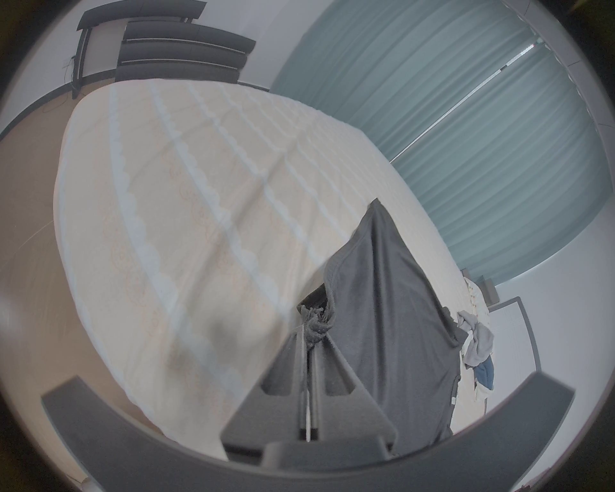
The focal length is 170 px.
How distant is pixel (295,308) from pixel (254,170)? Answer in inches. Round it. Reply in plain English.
The segment joining pixel (254,170) and pixel (295,308) has a length of 7 in.
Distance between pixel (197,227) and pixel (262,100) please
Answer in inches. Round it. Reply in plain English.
The 3D distance between pixel (197,227) and pixel (262,100) comes to 16 in.
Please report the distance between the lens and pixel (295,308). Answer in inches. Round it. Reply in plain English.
The distance from the camera to pixel (295,308) comes out to 6 in.
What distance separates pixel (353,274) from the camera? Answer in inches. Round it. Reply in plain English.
The z-distance from the camera to pixel (353,274) is 8 in.
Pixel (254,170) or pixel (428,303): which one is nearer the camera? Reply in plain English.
Between pixel (254,170) and pixel (428,303), the one more in the foreground is pixel (254,170).
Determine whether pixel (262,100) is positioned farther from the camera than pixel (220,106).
yes
